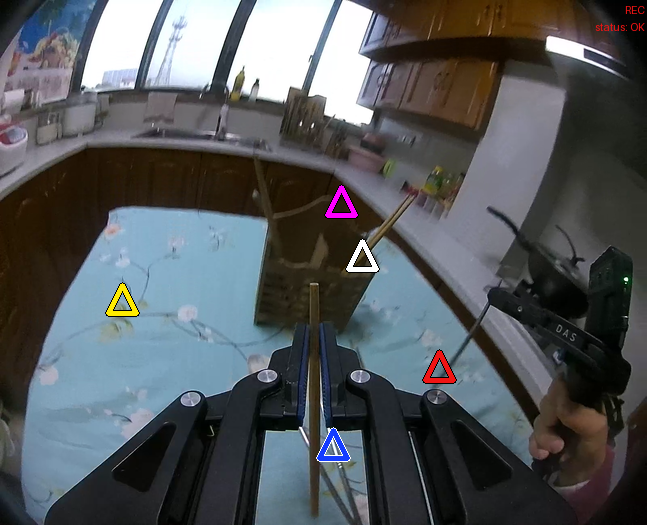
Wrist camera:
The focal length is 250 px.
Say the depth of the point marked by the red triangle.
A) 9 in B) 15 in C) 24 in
B
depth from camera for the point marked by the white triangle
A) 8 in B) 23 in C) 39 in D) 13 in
D
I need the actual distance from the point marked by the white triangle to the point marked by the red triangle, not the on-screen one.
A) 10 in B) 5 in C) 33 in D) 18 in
A
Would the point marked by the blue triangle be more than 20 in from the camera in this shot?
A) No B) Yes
A
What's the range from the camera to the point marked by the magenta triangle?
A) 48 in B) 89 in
A
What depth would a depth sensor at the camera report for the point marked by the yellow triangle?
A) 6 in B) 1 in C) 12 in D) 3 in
C
